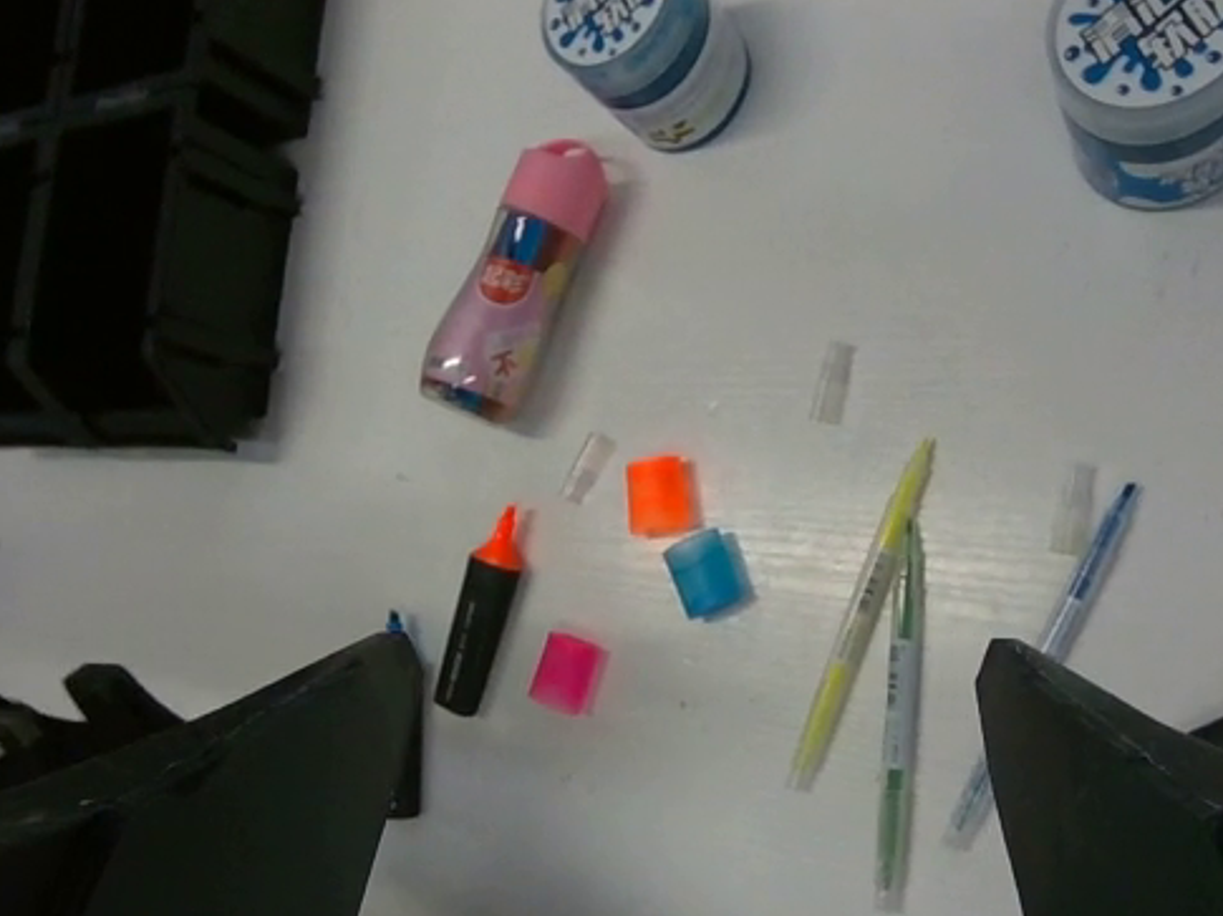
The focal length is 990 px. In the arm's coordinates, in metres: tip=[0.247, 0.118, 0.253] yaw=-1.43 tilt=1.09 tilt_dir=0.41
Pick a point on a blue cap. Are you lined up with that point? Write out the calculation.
Blue cap: at (704, 569)
Going straight down, the gripper lands at: (1025, 679)
Error right in the image ≈ -0.125 m
Error up in the image ≈ 0.046 m
Image right, in the arm's axes = (cos(yaw), sin(yaw)) = (cos(-1.43), sin(-1.43)) = (0.140, -0.990)
Image up, in the arm's axes = (-sin(yaw), cos(yaw)) = (0.990, 0.140)
Move = error right × image right + error up × image up = -0.125 × (0.140, -0.990) + 0.046 × (0.990, 0.140) = (0.028, 0.130) m
New position = tip + move = (0.247, 0.118) + (0.028, 0.130) = (0.275, 0.248) m
Distance to move = √(0.028² + 0.130²) = 0.133 m
Lined up (within 0.02 m)? 0.133 ≥ 0.02, so no
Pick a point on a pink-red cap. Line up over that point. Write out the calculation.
Pink-red cap: at (561, 182)
Going straight down, the gripper lands at: (1025, 679)
Error right in the image ≈ -0.180 m
Error up in the image ≈ 0.216 m
Image right, in the arm's axes = (cos(yaw), sin(yaw)) = (cos(-1.43), sin(-1.43)) = (0.140, -0.990)
Image up, in the arm's axes = (-sin(yaw), cos(yaw)) = (0.990, 0.140)
Move = error right × image right + error up × image up = -0.180 × (0.140, -0.990) + 0.216 × (0.990, 0.140) = (0.189, 0.208) m
New position = tip + move = (0.247, 0.118) + (0.189, 0.208) = (0.436, 0.326) m
Distance to move = √(0.189² + 0.208²) = 0.281 m
Lined up before moving (within 0.02 m)? 0.281 ≥ 0.02, so no
